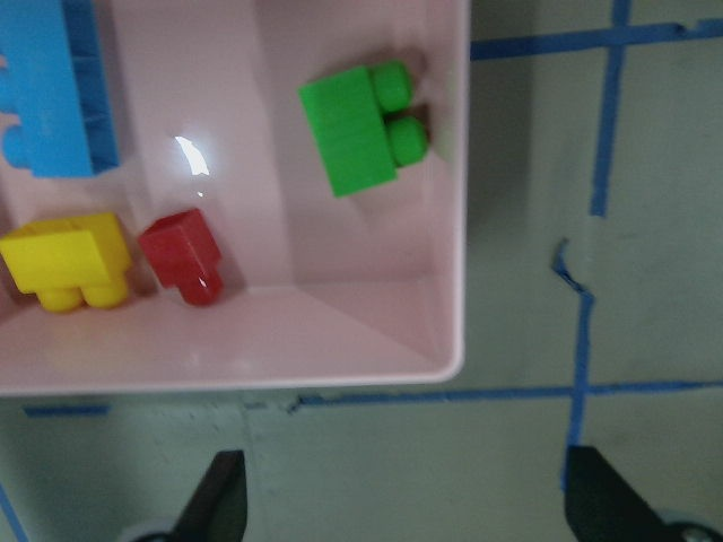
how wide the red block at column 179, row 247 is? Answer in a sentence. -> I'd estimate 4.0 cm.
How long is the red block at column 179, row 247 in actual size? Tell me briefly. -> Roughly 6.2 cm.
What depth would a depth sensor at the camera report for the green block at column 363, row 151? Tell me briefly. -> Depth: 28.3 cm.
